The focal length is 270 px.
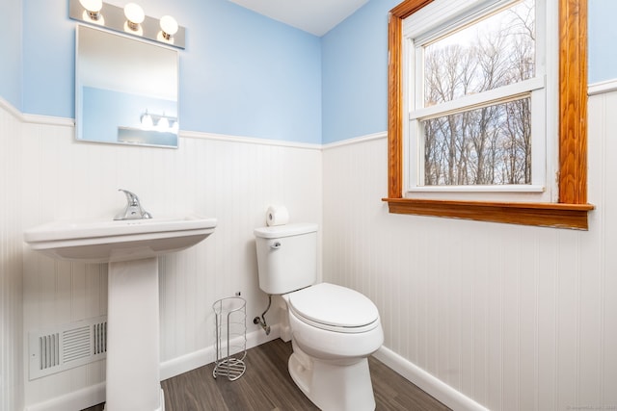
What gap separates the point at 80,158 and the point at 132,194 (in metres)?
0.29

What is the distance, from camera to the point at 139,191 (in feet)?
4.52

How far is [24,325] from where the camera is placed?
1.13 metres

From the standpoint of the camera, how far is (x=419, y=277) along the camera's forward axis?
4.62ft

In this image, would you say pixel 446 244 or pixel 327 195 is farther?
pixel 327 195

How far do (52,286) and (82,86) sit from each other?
3.05 ft

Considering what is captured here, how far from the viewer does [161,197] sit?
1.44m

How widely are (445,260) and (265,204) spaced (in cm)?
111

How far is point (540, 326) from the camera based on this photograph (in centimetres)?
101

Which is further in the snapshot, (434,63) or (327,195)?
(327,195)

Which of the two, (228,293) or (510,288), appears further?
(228,293)

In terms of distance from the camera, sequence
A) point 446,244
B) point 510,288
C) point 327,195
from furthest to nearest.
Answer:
1. point 327,195
2. point 446,244
3. point 510,288

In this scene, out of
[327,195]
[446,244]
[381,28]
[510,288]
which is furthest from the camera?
[327,195]

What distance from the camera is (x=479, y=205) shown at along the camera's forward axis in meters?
1.15

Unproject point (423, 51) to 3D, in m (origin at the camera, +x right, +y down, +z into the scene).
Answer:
(0.64, -0.85, 1.47)

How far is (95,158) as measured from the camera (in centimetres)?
127

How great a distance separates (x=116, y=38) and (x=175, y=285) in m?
1.30

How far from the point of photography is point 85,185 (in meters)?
1.25

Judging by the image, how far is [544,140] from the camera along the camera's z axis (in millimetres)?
1006

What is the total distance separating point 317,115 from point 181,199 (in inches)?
45.7

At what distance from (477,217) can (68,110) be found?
1.91m

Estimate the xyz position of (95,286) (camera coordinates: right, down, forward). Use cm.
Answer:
(-103, 39, 128)

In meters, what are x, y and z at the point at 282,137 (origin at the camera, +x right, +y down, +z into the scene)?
(-0.18, -0.48, 1.86)
